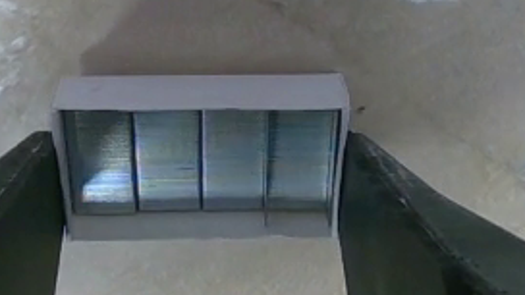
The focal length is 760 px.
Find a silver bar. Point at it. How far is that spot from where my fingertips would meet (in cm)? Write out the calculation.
Where the fingertips would meet: pixel (203, 151), depth ≈ 14.9 cm
Silver bar: pixel (166, 135), depth ≈ 14.1 cm
Ahead = object depth - fingertip depth = 14.1 - 14.9 = -0.8 cm
Right of the fingertips ≈ -0.7 cm
Down from the fingertips ≈ -0.4 cm
Distance = √(ahead² + right² + down²) = √((-0.8)² + (-0.7)² + (-0.4)²) = 1.1 cm
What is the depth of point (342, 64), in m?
0.146
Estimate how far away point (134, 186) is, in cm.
14.6
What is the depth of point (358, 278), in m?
0.129
